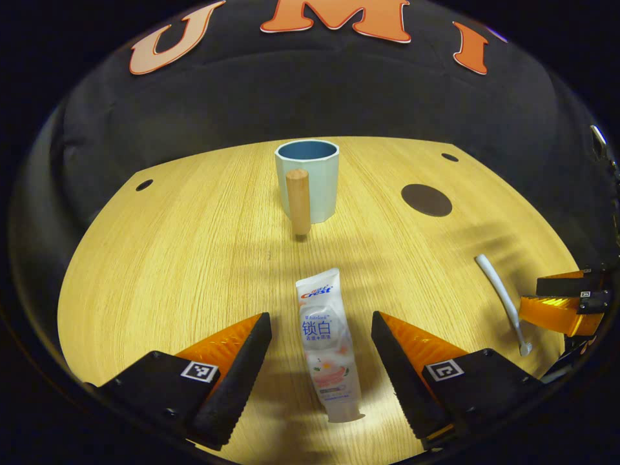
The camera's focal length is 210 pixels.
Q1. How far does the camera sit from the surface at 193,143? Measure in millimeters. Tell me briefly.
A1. In camera coordinates, the surface at 193,143 has a depth of 505 mm.

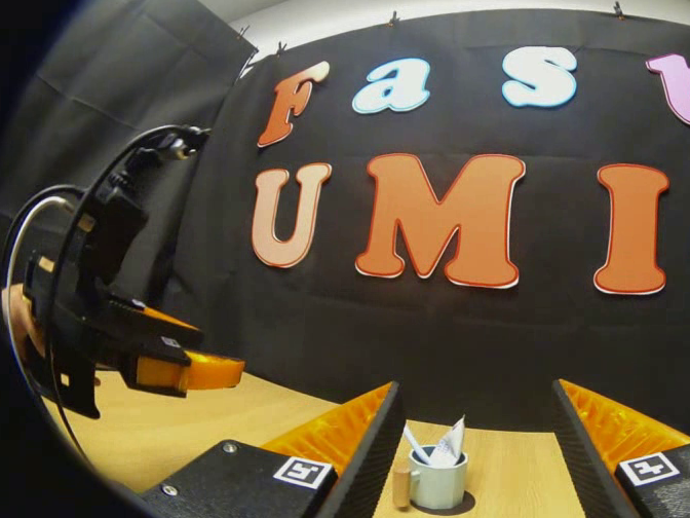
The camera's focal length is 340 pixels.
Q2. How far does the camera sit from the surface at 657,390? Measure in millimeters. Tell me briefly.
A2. In camera coordinates, the surface at 657,390 has a depth of 350 mm.

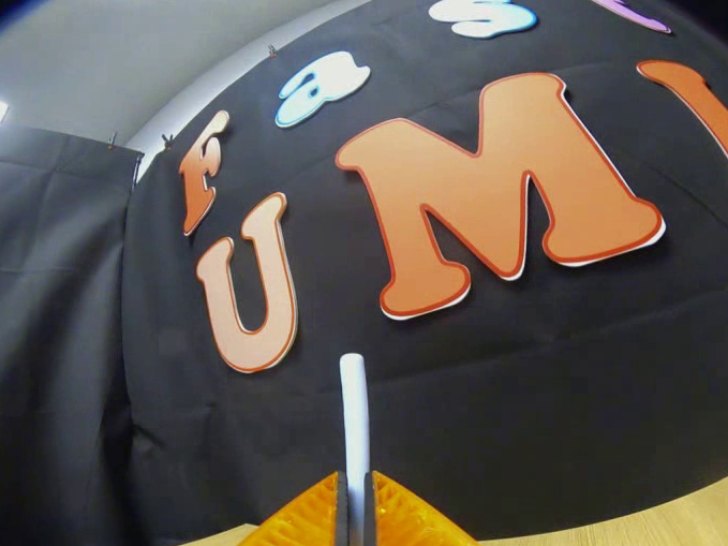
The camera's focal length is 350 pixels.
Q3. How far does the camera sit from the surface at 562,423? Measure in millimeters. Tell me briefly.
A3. In camera coordinates, the surface at 562,423 has a depth of 287 mm.

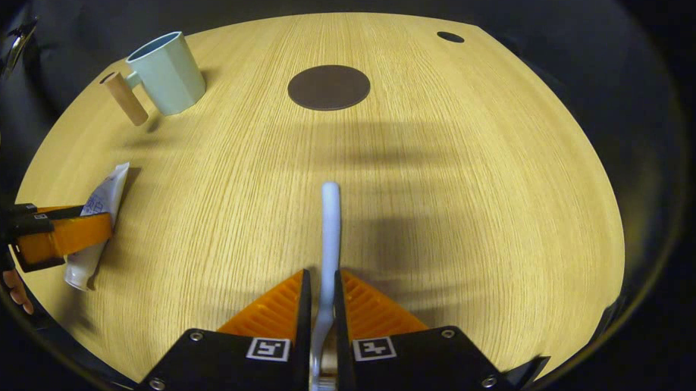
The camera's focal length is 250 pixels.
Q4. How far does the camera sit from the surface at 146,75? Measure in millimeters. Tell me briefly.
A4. In camera coordinates, the surface at 146,75 has a depth of 147 mm.

